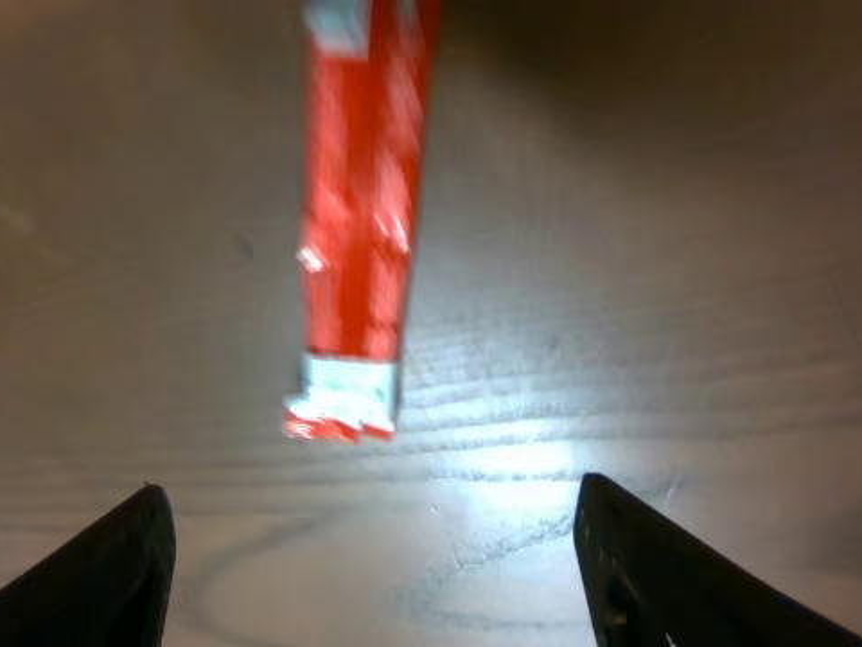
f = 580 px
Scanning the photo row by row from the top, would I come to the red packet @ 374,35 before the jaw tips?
Yes.
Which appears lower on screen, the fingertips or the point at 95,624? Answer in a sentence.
The point at 95,624 is lower in the image.
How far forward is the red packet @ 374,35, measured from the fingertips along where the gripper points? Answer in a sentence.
Looking down the gripper's axis, the fingertips are behind the red packet @ 374,35 by 3.1 inches.
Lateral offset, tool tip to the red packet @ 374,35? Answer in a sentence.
With respect to the gripper tips, the lateral displacement of the red packet @ 374,35 is 0.1 inches right.
